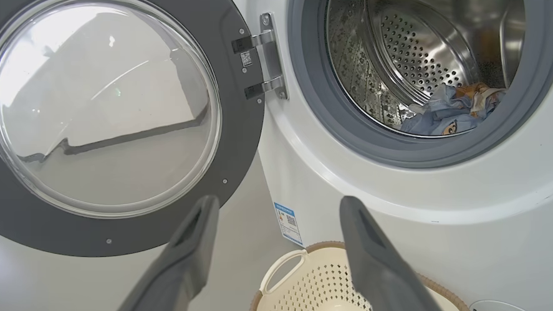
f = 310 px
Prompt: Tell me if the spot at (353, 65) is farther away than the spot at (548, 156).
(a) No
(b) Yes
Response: b

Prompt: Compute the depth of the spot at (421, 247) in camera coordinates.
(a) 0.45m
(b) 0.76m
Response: a

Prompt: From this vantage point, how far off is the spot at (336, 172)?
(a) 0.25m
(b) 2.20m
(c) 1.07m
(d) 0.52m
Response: d

